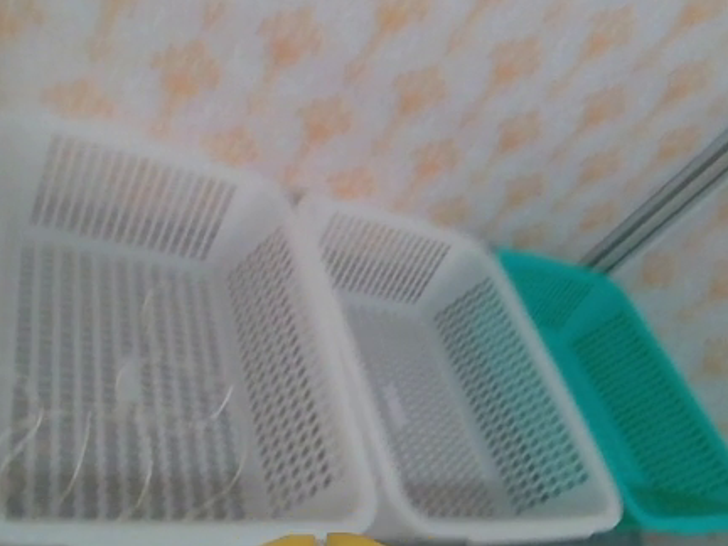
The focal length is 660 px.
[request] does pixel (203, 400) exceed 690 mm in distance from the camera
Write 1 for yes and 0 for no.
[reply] 0
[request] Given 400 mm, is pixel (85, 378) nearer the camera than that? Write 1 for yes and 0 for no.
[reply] 0
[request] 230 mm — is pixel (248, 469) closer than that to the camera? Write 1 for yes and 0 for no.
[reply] 0
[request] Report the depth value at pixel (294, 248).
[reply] The estimated depth of pixel (294, 248) from the camera is 579 mm.
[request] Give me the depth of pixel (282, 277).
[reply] From the lens, pixel (282, 277) is about 577 mm away.
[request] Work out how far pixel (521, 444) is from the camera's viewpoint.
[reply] The depth of pixel (521, 444) is 665 mm.
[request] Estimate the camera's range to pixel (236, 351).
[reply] Pixel (236, 351) sits 580 mm from the camera.
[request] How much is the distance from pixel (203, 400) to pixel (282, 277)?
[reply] The distance from pixel (203, 400) to pixel (282, 277) is 126 mm.
